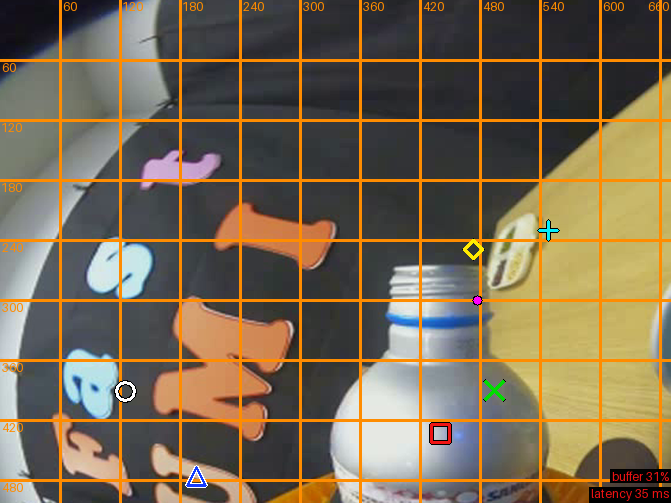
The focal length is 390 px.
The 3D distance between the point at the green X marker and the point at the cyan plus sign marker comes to 34.7 centimetres.
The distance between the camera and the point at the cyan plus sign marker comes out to 36.9 centimetres.
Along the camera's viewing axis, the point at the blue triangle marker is 66.0 centimetres out.
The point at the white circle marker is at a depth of 72.1 centimetres.
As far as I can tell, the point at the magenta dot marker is 9.0 centimetres from the camera.
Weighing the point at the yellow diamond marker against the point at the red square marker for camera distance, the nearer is the point at the red square marker.
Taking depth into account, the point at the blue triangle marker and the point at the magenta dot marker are 83.6 centimetres apart.
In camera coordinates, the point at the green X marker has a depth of 8.2 centimetres.
